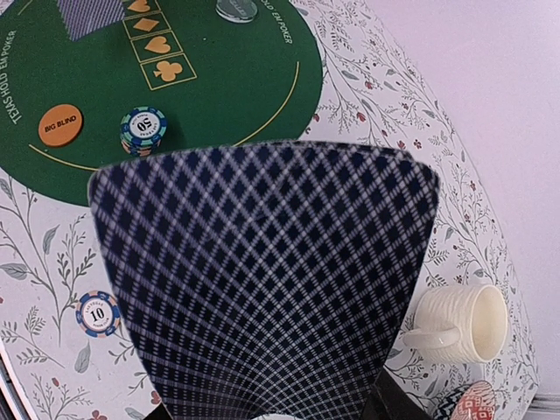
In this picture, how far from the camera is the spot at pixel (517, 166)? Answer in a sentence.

Seen from the camera, the spot at pixel (517, 166) lies at a depth of 0.397m.

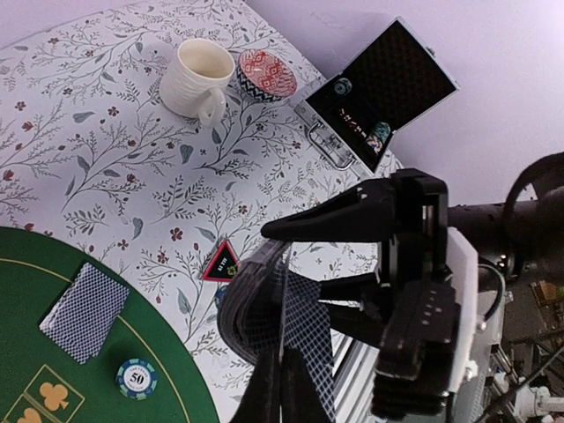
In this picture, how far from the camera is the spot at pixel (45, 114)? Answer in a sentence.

Seen from the camera, the spot at pixel (45, 114) lies at a depth of 0.305m.

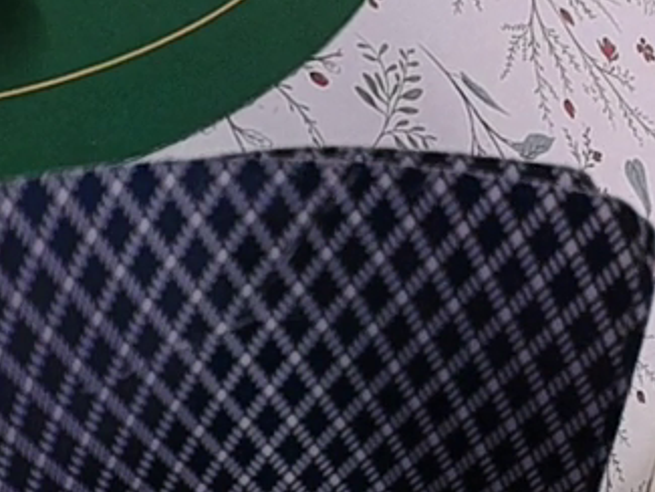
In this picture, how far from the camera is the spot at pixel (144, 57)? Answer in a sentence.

Seen from the camera, the spot at pixel (144, 57) lies at a depth of 0.236m.

